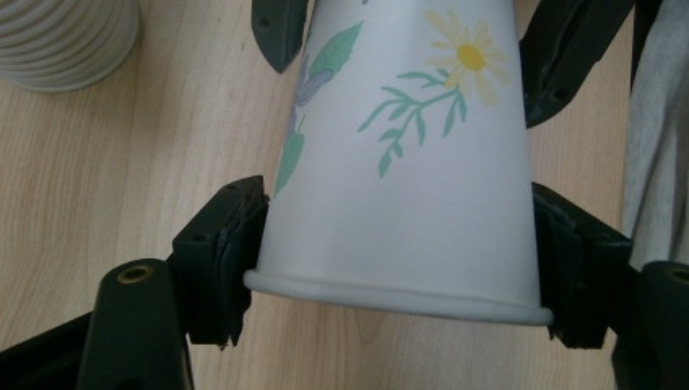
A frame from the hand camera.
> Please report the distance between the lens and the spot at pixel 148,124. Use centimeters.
16.1 centimetres
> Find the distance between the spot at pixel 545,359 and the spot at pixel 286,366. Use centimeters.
12.4 centimetres
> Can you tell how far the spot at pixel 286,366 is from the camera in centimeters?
15.6 centimetres
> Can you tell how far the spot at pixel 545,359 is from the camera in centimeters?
17.0 centimetres
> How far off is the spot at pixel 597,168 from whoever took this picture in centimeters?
18.5 centimetres
